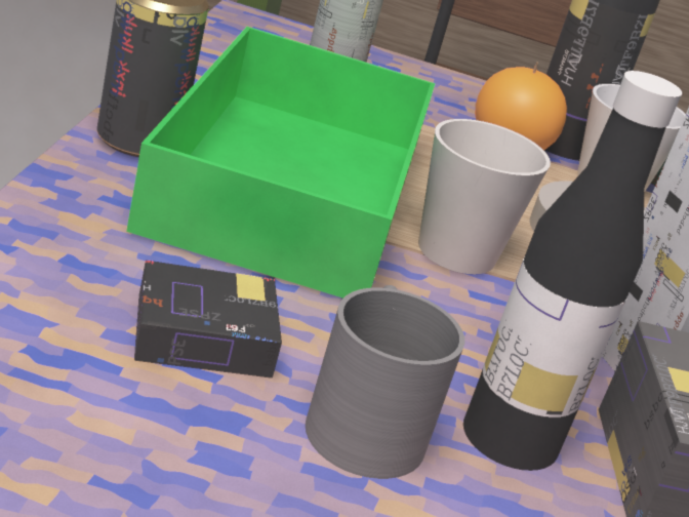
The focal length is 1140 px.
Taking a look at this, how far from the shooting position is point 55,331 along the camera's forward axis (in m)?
0.662

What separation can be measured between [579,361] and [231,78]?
0.457 m

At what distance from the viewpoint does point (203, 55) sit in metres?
1.087

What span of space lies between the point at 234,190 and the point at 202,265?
0.057 meters

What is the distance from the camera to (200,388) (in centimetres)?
65.0

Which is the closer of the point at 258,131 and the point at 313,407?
the point at 313,407

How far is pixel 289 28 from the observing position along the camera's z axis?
47.89 inches

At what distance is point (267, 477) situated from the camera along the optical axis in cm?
59.9

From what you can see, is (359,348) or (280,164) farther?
(280,164)

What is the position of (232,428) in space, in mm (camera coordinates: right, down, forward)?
(-61, 93, 626)

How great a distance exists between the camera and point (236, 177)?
740 mm

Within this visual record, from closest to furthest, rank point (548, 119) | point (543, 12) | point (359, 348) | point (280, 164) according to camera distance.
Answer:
point (359, 348), point (280, 164), point (548, 119), point (543, 12)

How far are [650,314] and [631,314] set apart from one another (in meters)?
0.020

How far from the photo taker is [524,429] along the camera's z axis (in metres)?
0.642

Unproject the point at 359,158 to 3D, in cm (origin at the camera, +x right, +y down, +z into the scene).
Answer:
(1.3, -8.4, 96.0)

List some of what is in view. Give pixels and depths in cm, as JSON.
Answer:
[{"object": "bottle", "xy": [571, 288], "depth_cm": 59.8}, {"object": "mug", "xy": [379, 391], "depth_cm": 59.1}, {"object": "box", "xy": [207, 320], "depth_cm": 66.1}]

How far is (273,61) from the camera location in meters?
0.987

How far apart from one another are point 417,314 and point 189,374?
0.136 m
